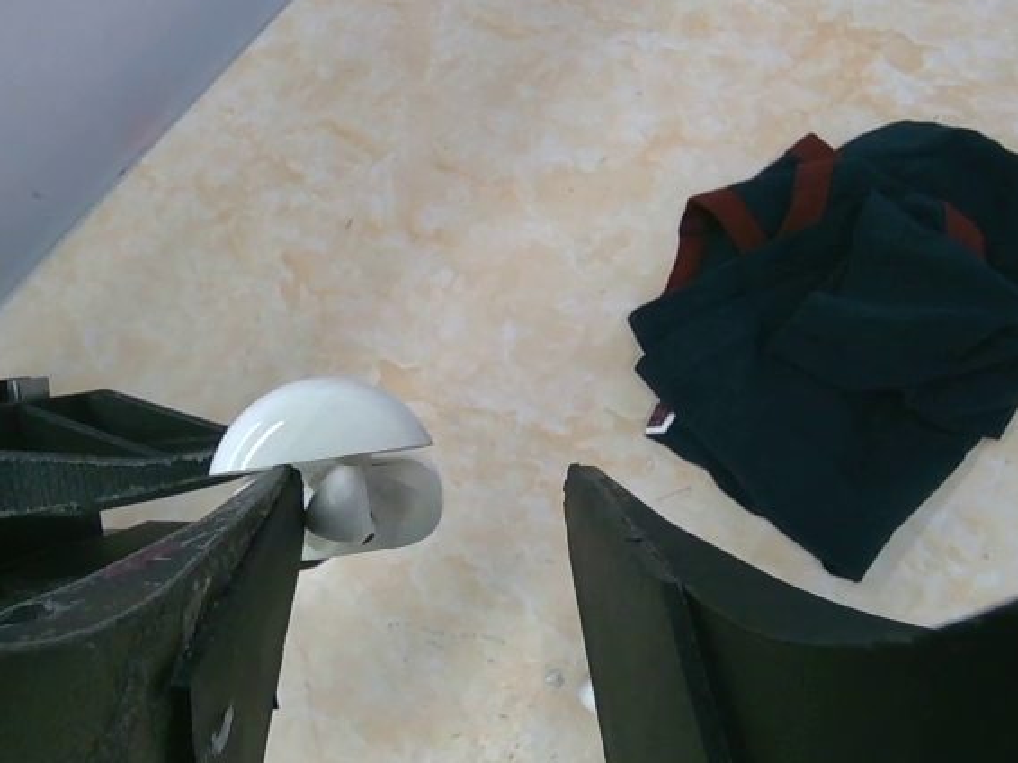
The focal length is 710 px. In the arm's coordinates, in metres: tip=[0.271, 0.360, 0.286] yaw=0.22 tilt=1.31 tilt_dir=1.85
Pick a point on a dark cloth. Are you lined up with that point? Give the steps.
Dark cloth: pixel (837, 339)
Where the gripper would land if lowered vertically: (451, 488)
Gap right in the image ≈ 0.150 m
Gap up in the image ≈ 0.114 m
Image right, in the arm's axes = (cos(yaw), sin(yaw)) = (cos(0.22), sin(0.22)) = (0.976, 0.218)
Image up, in the arm's axes = (-sin(yaw), cos(yaw)) = (-0.218, 0.976)
Move = gap right × image right + gap up × image up = 0.150 × (0.976, 0.218) + 0.114 × (-0.218, 0.976) = (0.122, 0.144) m
Target = tip + move = (0.271, 0.360) + (0.122, 0.144) = (0.393, 0.504) m
Length of the move = √(0.122² + 0.144²) = 0.189 m
Lined up (within 0.02 m)? 0.189 ≥ 0.02, so no
